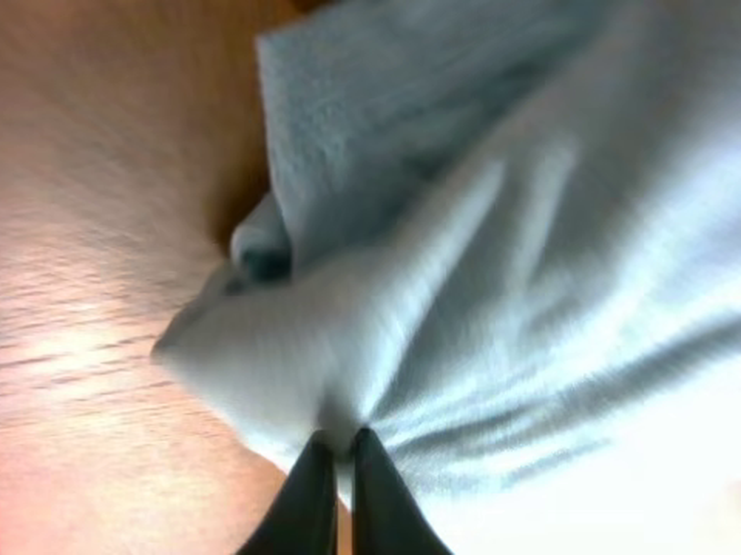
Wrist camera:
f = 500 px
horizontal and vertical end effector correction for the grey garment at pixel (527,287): Right: 0.05 meters, then up: 0.01 meters
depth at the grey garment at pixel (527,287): 0.13 meters
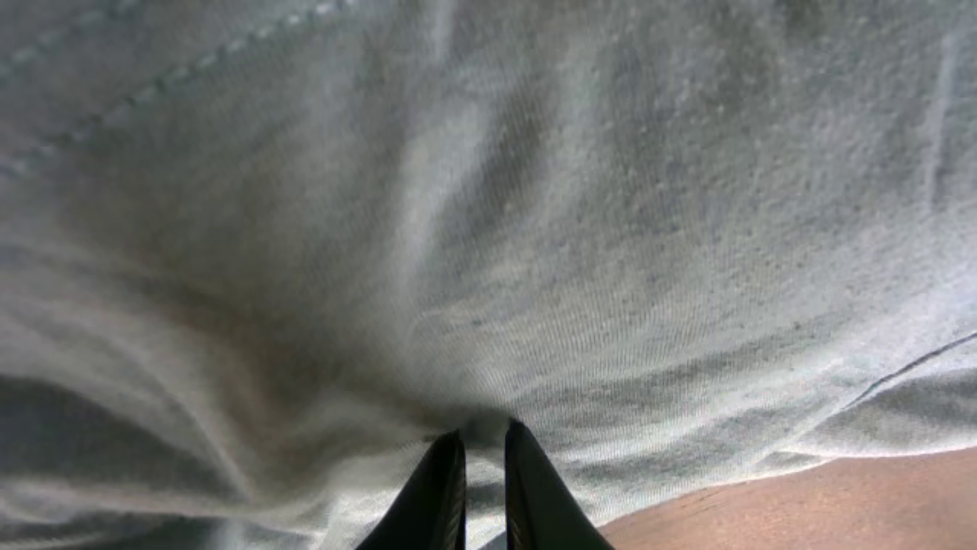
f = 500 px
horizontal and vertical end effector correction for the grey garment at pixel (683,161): Right: 0.02 meters, then up: 0.06 meters
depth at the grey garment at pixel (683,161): 0.06 meters
